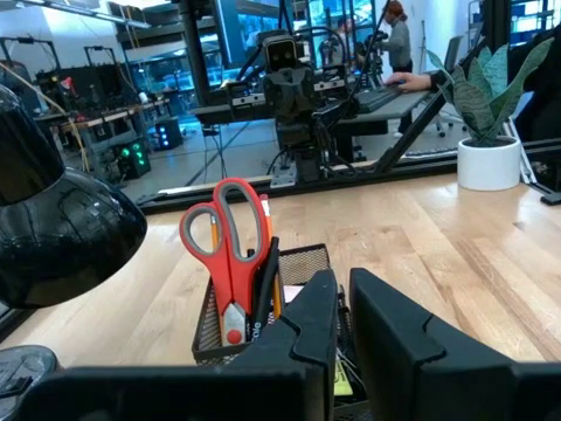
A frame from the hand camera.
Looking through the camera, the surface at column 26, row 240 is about eleven inches away.
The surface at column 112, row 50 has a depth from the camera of one hundred eighty inches.
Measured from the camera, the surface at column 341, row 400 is eleven inches away.
